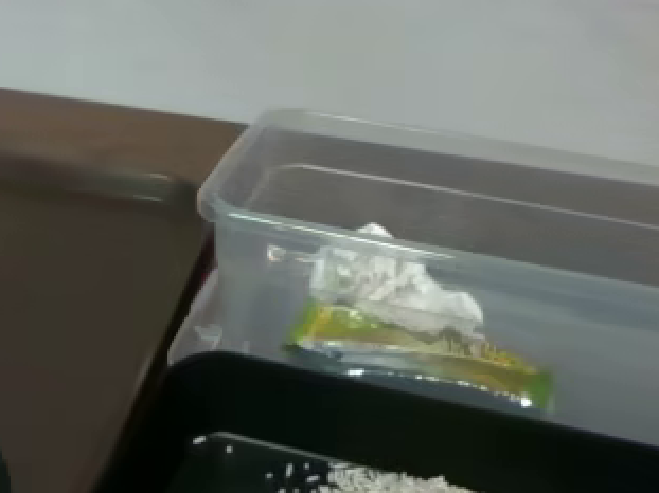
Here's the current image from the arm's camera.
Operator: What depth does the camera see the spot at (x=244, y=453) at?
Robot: 31 cm
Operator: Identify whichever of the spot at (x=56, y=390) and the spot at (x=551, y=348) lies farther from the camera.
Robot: The spot at (x=551, y=348)
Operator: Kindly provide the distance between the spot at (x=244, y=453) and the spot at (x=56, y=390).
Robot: 10 cm
